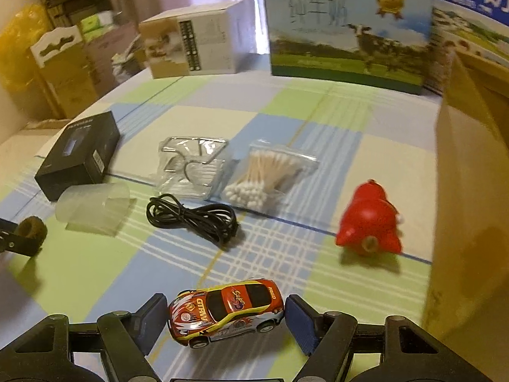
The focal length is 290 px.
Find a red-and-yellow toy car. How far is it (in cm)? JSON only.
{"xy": [202, 316], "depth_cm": 12.7}
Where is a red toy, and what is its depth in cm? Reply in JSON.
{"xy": [367, 227], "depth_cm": 18.8}
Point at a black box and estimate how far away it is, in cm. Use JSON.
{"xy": [78, 159], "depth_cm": 29.2}
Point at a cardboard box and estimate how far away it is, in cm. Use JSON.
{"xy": [196, 39], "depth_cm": 44.6}
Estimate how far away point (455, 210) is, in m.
0.158
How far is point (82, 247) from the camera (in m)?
0.262
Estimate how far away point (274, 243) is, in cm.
23.4
